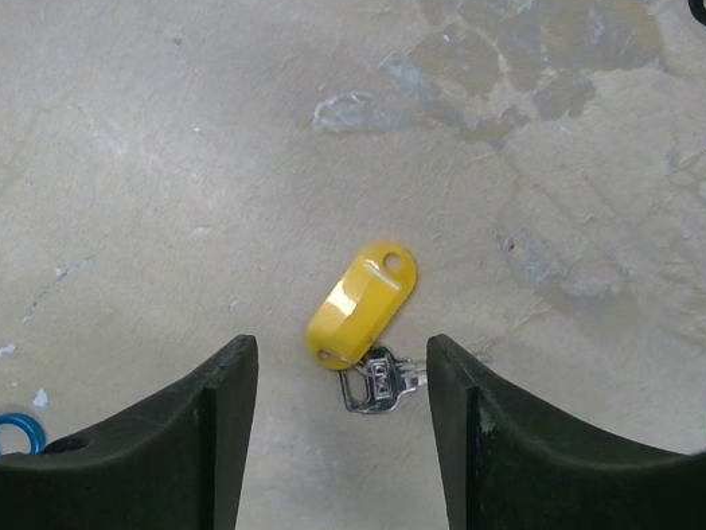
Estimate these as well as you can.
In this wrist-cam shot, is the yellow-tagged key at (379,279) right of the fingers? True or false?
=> true
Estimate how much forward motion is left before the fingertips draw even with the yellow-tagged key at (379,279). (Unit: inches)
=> The yellow-tagged key at (379,279): 1.4 in.
